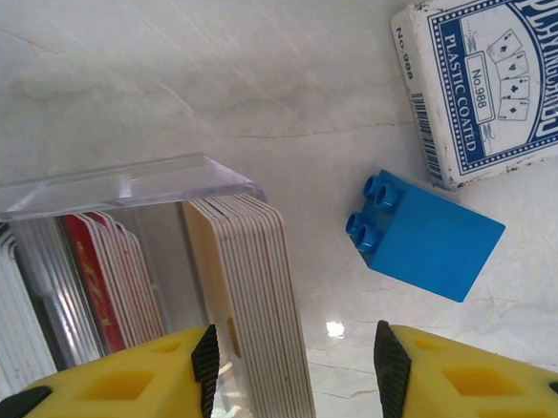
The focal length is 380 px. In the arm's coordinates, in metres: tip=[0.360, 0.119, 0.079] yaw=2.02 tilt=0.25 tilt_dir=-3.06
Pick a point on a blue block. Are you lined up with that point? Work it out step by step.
Blue block: pixel (413, 236)
Where the gripper would land: (296, 346)
Offset right in the picture ≈ 0.042 m
Offset up in the picture ≈ 0.015 m
Picture right, in the arm's axes = (cos(yaw), sin(yaw)) = (cos(2.02), sin(2.02)) = (-0.434, 0.901)
Picture up, in the arm's axes = (-sin(yaw), cos(yaw)) = (-0.901, -0.434)
Move = offset right × picture right + offset up × picture up = 0.042 × (-0.434, 0.901) + 0.015 × (-0.901, -0.434) = (-0.032, 0.031) m
New position = tip + move = (0.360, 0.119) + (-0.032, 0.031) = (0.328, 0.150) m
Distance to move = √((-0.032)² + 0.031²) = 0.045 m
Lined up (within 0.02 m)? 0.045 ≥ 0.02, so no
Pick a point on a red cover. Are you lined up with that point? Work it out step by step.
Red cover: pixel (83, 250)
Where the gripper would land: (296, 346)
Offset right in the picture ≈ -0.053 m
Offset up in the picture ≈ 0.023 m
Picture right, in the arm's axes = (cos(yaw), sin(yaw)) = (cos(2.02), sin(2.02)) = (-0.434, 0.901)
Picture up, in the arm's axes = (-sin(yaw), cos(yaw)) = (-0.901, -0.434)
Move = offset right × picture right + offset up × picture up = -0.053 × (-0.434, 0.901) + 0.023 × (-0.901, -0.434) = (0.002, -0.058) m
New position = tip + move = (0.360, 0.119) + (0.002, -0.058) = (0.362, 0.061) m
Distance to move = √(0.002² + (-0.058)²) = 0.058 m
Lined up (within 0.02 m)? 0.058 ≥ 0.02, so no
